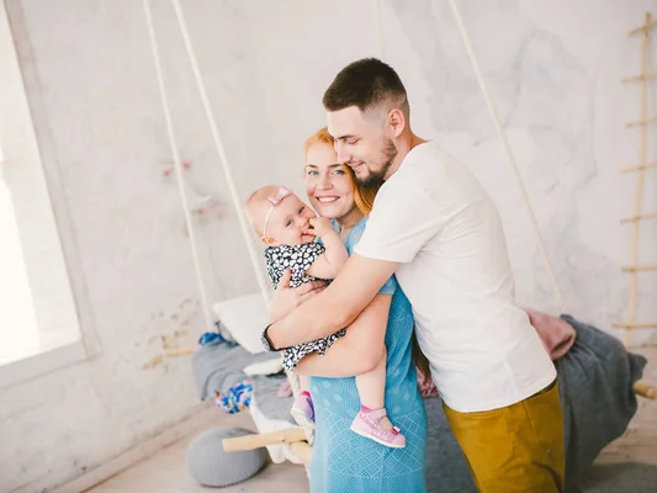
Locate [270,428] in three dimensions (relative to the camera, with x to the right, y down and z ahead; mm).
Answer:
(-233, 730, 2378)

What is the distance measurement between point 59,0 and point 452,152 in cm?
256

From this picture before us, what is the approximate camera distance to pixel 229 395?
9.06ft

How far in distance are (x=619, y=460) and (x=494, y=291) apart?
5.57ft

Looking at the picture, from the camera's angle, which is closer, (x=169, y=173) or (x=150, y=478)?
(x=150, y=478)

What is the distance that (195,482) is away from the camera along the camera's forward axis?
2.94 m

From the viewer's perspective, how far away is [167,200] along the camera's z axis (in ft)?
12.6

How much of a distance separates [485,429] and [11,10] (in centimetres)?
312

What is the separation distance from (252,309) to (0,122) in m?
1.70

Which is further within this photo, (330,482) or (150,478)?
(150,478)

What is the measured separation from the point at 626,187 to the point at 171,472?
120 inches

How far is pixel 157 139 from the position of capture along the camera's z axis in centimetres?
383

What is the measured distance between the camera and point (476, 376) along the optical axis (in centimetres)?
132

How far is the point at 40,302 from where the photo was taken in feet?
10.7

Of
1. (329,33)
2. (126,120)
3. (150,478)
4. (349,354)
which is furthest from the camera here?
(329,33)

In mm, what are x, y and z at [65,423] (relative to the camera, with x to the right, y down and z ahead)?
(-1388, 935, 3104)

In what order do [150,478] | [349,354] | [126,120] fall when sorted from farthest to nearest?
[126,120] > [150,478] > [349,354]

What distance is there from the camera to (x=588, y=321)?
12.4 ft

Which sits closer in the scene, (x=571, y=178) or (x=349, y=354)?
(x=349, y=354)

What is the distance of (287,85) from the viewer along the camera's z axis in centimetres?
464

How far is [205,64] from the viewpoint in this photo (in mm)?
4347

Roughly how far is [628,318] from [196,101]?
3.13 metres

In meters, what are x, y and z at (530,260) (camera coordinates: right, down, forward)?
(1.31, 0.09, 3.87)
